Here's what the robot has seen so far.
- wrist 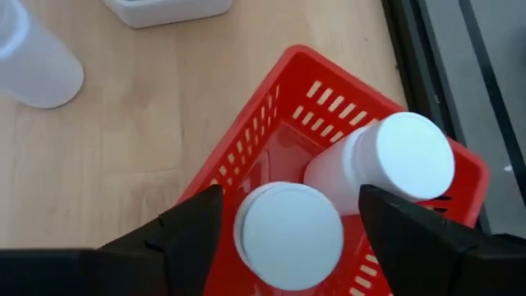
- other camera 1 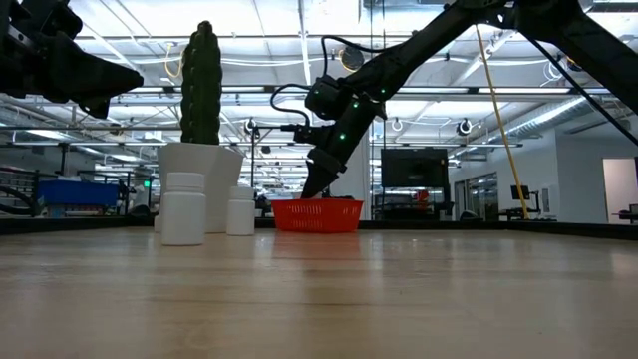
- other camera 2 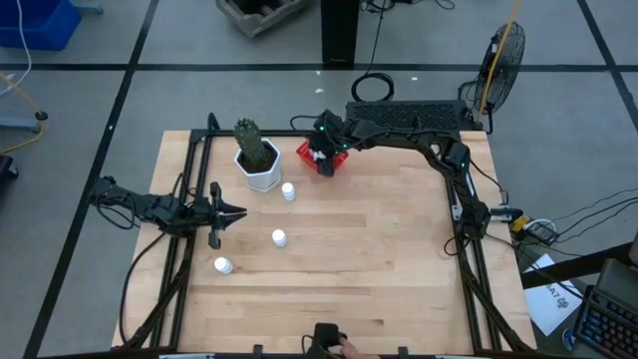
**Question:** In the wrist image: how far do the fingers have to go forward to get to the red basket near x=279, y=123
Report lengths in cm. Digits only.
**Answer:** 6.8

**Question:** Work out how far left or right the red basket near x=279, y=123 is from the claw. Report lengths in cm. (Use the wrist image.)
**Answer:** 0.1 to the left

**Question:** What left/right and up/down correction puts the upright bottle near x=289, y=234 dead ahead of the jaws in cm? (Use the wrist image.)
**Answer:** 0.2 to the left / 0.4 down

